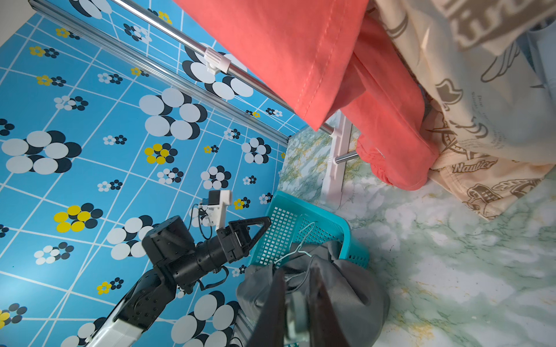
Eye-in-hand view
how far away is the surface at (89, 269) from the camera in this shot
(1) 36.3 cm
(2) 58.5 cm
2

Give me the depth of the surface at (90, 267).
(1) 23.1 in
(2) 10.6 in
1

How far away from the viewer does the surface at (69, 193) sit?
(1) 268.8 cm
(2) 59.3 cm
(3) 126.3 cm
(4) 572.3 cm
2

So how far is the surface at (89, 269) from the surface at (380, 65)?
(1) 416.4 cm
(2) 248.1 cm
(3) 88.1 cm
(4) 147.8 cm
3

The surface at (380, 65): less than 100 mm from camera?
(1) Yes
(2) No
2

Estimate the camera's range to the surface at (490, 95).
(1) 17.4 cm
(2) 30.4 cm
1

